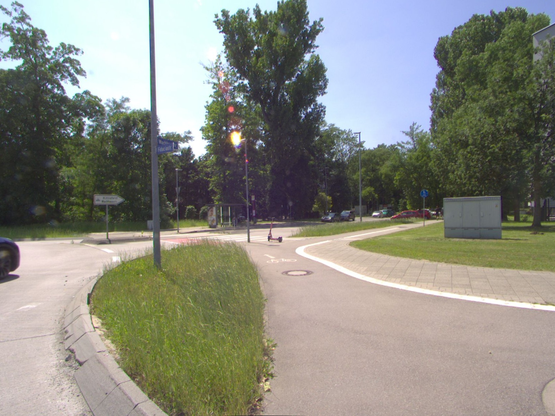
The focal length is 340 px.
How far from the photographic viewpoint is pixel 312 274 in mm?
7905

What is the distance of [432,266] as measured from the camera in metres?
8.28

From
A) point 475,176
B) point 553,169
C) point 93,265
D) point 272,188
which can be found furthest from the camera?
point 272,188

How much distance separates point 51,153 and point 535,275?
3691cm

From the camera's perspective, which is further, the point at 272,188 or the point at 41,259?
the point at 272,188

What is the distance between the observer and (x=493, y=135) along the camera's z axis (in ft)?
73.7

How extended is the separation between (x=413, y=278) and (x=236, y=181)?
3769 centimetres

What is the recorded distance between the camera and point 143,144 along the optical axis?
36459 millimetres

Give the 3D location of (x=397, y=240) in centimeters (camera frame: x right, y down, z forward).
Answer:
(525, 137, 1523)

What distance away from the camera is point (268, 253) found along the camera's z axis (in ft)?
39.5

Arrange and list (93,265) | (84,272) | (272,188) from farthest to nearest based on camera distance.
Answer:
1. (272,188)
2. (93,265)
3. (84,272)

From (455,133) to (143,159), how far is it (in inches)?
1208

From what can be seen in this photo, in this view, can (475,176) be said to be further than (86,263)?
Yes

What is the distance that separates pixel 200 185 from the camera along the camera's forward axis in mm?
54612

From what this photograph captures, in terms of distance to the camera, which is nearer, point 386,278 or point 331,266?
point 386,278

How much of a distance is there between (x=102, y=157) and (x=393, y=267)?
36563 millimetres

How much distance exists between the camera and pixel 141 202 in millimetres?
34194

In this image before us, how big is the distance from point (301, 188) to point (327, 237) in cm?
4102

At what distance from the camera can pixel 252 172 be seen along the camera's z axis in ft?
139

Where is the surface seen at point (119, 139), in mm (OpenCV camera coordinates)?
(-16266, -6726, 34410)

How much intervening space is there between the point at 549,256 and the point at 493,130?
15.3 metres

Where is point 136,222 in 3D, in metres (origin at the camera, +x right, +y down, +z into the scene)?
(-13.42, 1.29, 31.68)

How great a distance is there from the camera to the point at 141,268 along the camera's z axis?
313 inches
